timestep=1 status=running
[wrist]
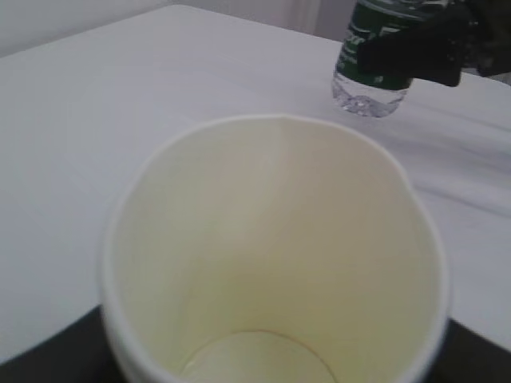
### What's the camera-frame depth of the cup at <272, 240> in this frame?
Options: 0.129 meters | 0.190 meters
0.129 meters

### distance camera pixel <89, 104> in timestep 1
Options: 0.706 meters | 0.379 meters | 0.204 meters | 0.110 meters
0.379 meters

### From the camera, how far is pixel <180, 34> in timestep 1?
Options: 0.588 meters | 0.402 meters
0.588 meters

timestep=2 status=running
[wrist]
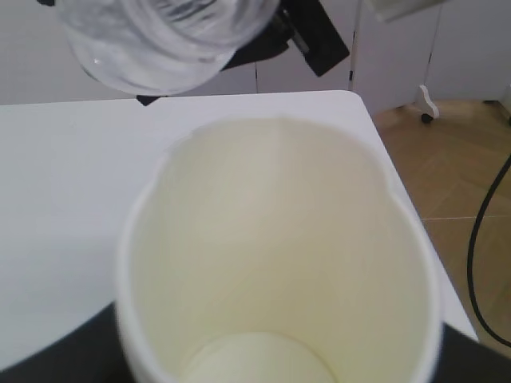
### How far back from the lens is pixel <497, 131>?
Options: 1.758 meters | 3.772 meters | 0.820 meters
1.758 meters

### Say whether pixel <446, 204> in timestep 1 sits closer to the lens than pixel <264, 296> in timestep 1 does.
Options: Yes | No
No

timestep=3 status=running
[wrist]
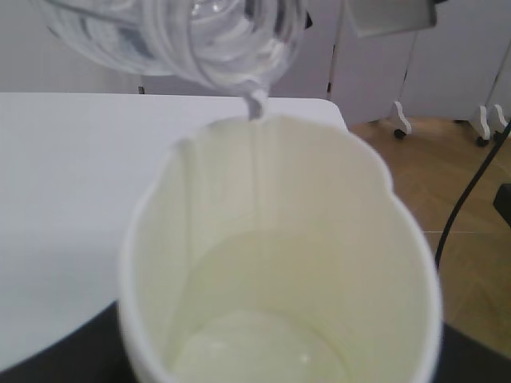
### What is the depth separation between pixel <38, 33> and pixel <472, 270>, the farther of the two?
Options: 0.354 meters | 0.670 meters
0.354 meters

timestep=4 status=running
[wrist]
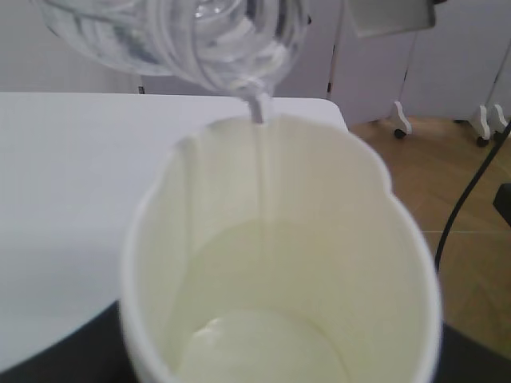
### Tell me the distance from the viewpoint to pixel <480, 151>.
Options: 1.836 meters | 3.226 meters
1.836 meters

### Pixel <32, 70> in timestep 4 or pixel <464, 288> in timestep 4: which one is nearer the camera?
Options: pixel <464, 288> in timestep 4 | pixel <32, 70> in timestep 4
pixel <32, 70> in timestep 4

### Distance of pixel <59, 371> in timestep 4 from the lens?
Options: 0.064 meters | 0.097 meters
0.064 meters

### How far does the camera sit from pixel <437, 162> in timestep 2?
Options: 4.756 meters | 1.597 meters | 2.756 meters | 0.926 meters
1.597 meters

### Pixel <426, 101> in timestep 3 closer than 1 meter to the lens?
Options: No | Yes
No

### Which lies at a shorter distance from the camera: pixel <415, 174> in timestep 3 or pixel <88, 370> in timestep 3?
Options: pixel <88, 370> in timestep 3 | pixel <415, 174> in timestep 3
pixel <88, 370> in timestep 3

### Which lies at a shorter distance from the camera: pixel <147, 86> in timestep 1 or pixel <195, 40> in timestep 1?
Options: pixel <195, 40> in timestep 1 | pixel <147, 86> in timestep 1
pixel <147, 86> in timestep 1

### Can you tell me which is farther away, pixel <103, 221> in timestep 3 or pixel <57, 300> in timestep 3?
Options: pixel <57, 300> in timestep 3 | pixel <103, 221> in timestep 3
pixel <103, 221> in timestep 3

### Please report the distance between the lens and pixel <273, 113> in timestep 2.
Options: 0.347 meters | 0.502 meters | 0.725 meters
0.502 meters

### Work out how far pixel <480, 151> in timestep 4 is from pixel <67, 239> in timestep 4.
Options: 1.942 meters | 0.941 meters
1.942 meters

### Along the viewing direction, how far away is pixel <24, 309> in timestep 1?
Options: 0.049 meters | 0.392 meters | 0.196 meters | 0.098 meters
0.196 meters

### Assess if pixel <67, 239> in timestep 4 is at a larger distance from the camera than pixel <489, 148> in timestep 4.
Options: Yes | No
No

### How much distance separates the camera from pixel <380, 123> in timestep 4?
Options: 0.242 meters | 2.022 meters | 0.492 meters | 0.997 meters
2.022 meters

